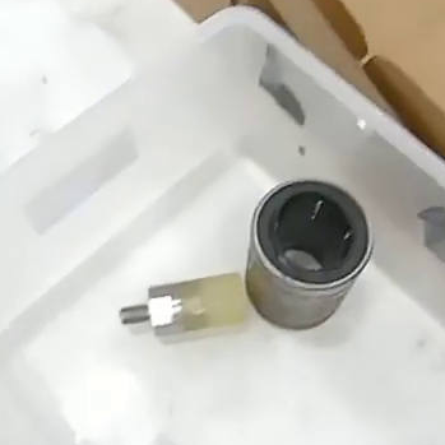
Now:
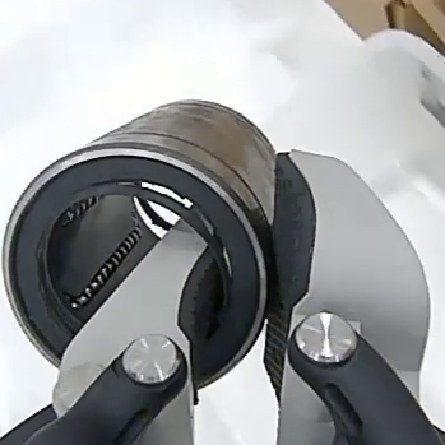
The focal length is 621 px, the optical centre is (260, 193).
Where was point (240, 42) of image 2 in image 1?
[53, 13]
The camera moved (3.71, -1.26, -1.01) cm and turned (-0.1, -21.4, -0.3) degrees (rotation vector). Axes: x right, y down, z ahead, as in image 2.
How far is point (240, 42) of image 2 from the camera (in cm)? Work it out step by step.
In image 1: (53, 13)
Lens distortion: small
Corrected for the turn = (53, 13) rotated by (0.1, 21.4, 0.3) degrees = (293, 20)
Parallax in x = 293 − 240 = 53 px
Pixels from centre = 293 − 260 = 33 px
Depth = (focal length × move right − pixels from centre × move ahead) / parallax = (621 × 3.71 − 33 × (-1.01)) / 53 = (2303.91 − (-33.33)) / 53 = 2337.24 / 53 = 44.1 cm
